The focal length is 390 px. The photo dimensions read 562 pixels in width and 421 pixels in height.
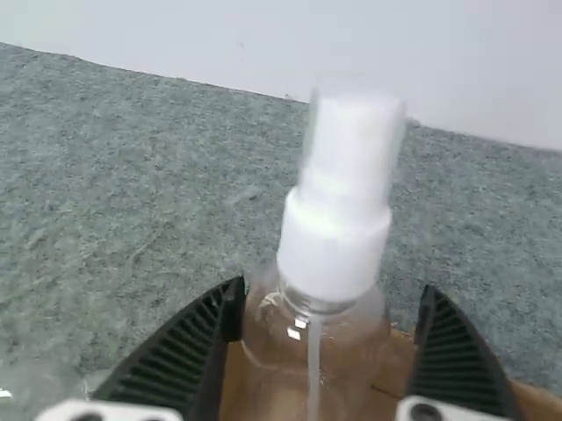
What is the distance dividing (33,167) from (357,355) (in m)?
0.33

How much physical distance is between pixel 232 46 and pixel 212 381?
0.39m

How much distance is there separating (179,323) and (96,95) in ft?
1.28

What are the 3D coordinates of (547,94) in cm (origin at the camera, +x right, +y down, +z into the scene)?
(25.2, -11.4, 38.6)

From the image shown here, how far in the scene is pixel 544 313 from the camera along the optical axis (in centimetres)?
27.8

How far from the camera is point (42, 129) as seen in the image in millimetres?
374

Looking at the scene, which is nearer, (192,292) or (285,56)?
(192,292)

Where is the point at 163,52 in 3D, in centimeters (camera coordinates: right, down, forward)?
(-13.8, -17.6, 43.9)

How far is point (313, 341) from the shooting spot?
0.382 feet

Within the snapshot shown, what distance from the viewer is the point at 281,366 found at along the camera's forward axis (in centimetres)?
12.1

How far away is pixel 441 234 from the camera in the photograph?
0.32 metres

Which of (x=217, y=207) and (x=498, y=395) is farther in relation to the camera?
(x=217, y=207)

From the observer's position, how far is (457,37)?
0.36 meters

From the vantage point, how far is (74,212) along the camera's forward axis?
31.0 centimetres

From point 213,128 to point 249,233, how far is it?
13.5 cm

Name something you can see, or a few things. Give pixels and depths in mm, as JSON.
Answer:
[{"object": "capped bottle", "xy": [307, 337], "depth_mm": 116}]

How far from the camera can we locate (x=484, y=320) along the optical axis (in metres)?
0.27

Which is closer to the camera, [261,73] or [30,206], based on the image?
[30,206]
